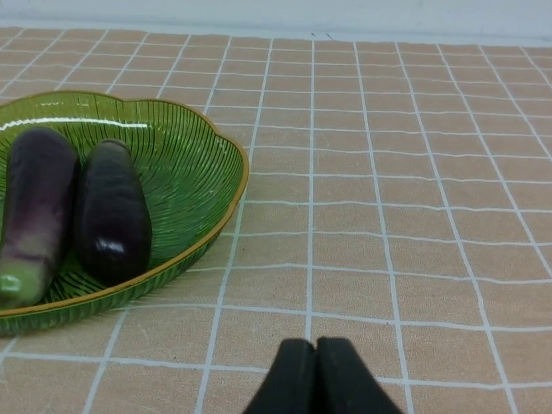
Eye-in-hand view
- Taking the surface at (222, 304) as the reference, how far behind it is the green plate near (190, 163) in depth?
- 10.3 cm.
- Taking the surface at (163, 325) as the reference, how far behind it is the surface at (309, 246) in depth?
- 6.4 cm.
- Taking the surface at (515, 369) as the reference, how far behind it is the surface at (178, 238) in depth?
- 8.6 cm.
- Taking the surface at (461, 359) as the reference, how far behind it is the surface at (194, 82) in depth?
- 32.3 cm.
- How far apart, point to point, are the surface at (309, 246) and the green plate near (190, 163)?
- 11.5 cm.
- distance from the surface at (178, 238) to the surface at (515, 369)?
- 21.4 cm.
